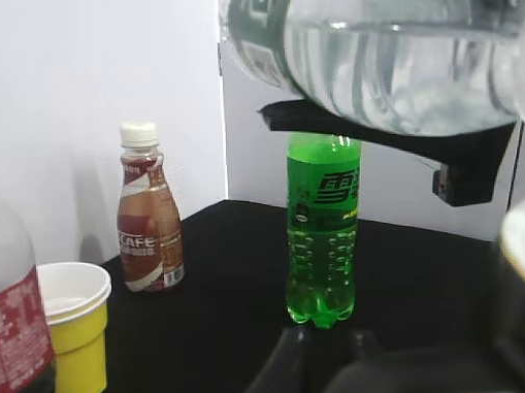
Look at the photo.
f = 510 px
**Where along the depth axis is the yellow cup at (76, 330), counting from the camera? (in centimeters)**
Somewhere near 33 cm.

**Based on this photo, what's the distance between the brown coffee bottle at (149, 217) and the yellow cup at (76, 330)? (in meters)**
Roughly 0.17 m in a straight line.

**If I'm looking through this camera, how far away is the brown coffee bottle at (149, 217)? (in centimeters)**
Approximately 48 cm.

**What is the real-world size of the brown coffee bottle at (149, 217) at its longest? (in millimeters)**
I'd guess 160 mm.

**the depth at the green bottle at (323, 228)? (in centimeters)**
Depth: 42 cm.

